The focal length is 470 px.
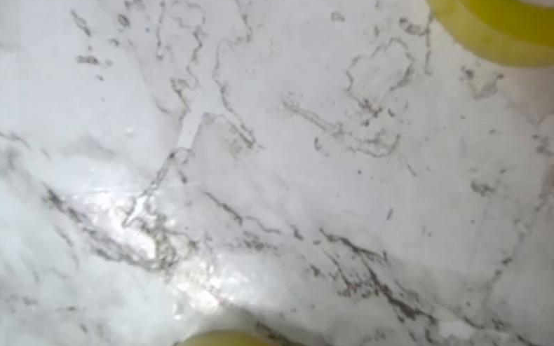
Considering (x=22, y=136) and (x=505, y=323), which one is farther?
(x=22, y=136)

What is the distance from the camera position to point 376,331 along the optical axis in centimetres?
9.6

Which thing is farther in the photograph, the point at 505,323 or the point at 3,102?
the point at 3,102

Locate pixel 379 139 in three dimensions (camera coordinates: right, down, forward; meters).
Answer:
(0.022, -0.006, 0.097)

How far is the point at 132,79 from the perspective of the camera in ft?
0.357

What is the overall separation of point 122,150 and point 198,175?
18 mm

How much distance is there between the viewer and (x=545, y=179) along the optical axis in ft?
0.293

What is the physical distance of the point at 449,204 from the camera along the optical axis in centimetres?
9.3

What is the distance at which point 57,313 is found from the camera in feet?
0.367

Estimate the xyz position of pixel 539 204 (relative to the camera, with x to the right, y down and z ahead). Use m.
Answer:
(0.054, 0.006, 0.089)

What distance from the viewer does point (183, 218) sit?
0.347 ft

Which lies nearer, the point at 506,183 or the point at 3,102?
the point at 506,183

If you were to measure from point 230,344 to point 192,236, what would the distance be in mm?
23

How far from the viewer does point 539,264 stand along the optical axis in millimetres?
89

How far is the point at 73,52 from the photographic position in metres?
0.112

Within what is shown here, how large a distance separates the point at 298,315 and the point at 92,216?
0.050 m

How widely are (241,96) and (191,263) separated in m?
0.035

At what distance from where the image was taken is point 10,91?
11.5 centimetres

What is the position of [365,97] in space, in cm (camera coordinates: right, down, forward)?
(1.9, -1.5, 9.7)

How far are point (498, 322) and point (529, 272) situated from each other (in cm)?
1.1
